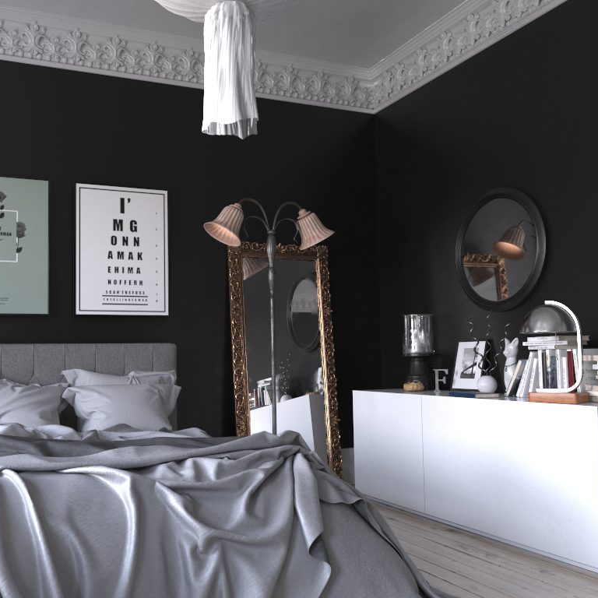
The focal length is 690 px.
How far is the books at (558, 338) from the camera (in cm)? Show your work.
Endpoints: (527, 339), (588, 337)
Actual span: about 39.2 cm
Apparent span = sqrt((588 - 527)^2 + (339 - 337)^2) = 61 px
Distance = focal length * actual span / apparent span = 690 * 39.2 / 61 = 443.4 cm
